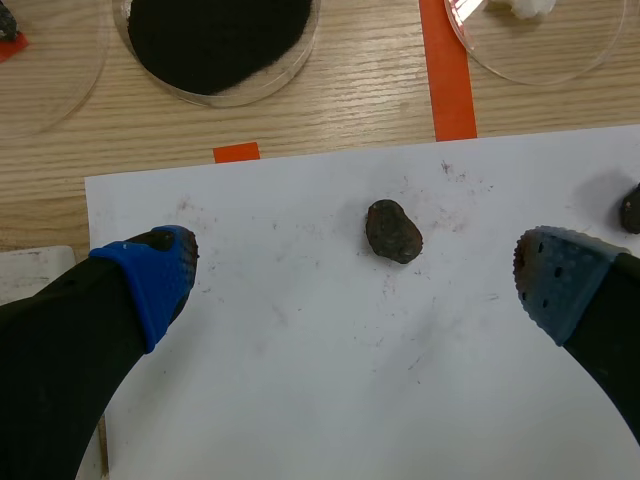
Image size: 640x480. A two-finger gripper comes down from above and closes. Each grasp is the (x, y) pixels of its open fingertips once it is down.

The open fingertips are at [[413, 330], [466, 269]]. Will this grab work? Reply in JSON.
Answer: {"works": false, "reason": "misses"}

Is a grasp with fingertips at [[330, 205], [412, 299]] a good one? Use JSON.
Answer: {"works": false, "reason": "slips"}

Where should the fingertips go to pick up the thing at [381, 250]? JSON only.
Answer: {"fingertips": [[352, 268], [418, 206]]}

